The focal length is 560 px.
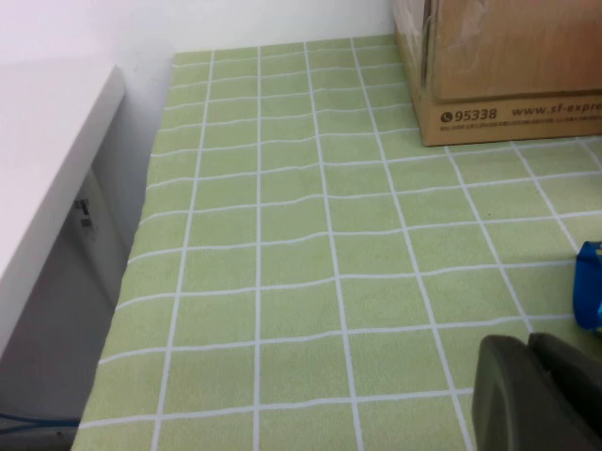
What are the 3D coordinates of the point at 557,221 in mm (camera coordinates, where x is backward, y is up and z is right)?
(-369, 4, 165)

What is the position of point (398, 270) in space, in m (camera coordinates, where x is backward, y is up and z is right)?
(-0.348, -0.026, 0.059)

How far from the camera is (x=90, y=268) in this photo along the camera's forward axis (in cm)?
76.5

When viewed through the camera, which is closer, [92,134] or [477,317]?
[477,317]

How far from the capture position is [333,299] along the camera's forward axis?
33.4cm

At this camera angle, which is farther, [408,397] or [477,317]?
[477,317]

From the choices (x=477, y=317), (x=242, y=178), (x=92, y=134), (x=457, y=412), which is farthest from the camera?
(x=92, y=134)

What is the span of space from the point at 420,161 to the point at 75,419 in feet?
3.18

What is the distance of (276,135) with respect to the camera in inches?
18.98

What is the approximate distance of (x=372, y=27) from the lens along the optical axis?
2.012 feet

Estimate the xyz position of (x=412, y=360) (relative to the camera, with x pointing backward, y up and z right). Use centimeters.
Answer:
(-29.8, -7.0, 5.8)

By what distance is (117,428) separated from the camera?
0.924 feet

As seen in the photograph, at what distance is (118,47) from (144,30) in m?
0.04

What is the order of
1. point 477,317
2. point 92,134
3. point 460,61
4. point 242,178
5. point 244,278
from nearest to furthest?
point 477,317 < point 244,278 < point 460,61 < point 242,178 < point 92,134

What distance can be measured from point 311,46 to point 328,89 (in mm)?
101

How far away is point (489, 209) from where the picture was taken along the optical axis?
38.3 cm

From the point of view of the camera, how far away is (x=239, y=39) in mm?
622

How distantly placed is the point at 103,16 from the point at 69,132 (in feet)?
0.52

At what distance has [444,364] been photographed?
0.964 ft

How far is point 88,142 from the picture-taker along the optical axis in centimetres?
54.1

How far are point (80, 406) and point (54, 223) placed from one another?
747 mm

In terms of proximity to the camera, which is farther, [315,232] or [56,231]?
[56,231]

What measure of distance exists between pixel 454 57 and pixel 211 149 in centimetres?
20.7
